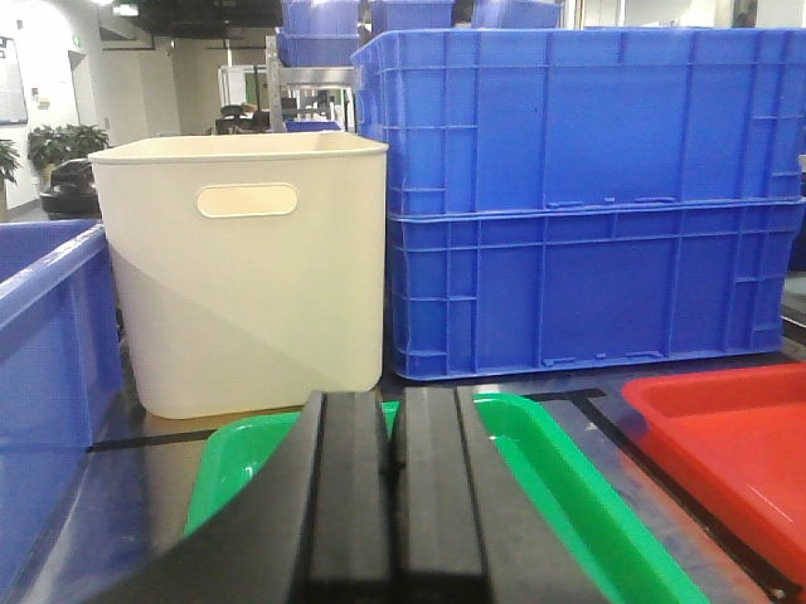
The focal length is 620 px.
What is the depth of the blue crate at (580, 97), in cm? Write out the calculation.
Real size ≈ 15.2 cm
Edges: (578, 32), (585, 205)
Size in the image = √((585 - 578)² + (205 - 32)²) = 173 px
Depth = focal length × real size / size in the image = 620 × 15.2 / 173 = 54.5 cm
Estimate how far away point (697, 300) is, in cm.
62.7
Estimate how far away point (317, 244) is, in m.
0.52
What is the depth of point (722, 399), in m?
0.53
